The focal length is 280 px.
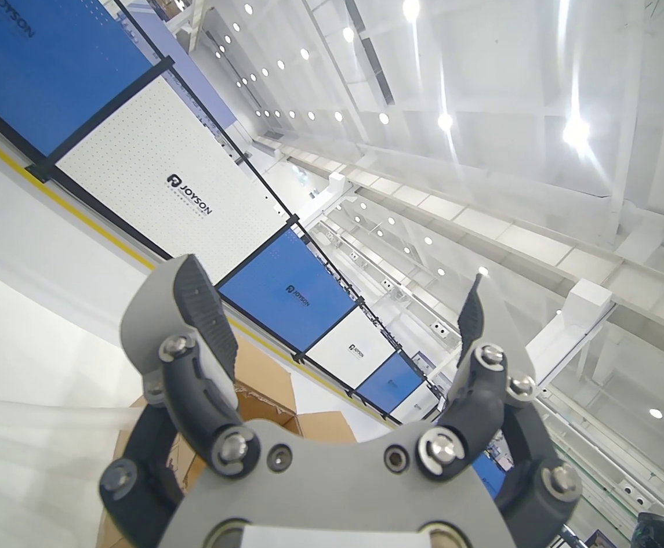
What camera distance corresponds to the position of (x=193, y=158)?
2.093 metres

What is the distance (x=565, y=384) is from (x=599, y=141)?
29.385 ft

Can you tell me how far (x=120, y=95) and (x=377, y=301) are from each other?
36.145ft

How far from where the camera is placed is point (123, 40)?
1.577 metres

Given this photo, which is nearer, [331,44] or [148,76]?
[148,76]

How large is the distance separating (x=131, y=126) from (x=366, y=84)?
10865mm

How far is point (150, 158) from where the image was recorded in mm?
1967

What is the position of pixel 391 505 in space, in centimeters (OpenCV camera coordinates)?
(1.7, 6.8, 8.0)

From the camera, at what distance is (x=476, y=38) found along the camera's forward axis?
6870 mm

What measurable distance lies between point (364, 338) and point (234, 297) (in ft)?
6.633

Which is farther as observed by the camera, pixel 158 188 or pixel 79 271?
pixel 158 188

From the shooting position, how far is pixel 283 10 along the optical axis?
34.464 feet

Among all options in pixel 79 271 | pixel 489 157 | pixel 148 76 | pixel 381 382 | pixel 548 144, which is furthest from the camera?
pixel 489 157

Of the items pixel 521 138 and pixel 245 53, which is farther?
pixel 245 53

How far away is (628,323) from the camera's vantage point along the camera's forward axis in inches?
257.56

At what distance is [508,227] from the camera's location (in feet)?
29.454

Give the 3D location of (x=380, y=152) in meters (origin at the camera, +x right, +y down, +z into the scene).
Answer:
(2.160, -5.433, 12.115)

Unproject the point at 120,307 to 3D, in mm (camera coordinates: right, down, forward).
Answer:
(-1231, 197, 1605)

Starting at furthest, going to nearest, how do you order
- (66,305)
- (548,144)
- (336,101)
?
(336,101), (548,144), (66,305)

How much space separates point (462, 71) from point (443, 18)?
4.975 ft

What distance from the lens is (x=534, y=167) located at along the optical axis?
8.020 metres

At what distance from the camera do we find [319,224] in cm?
1398.0

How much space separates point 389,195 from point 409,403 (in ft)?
29.830
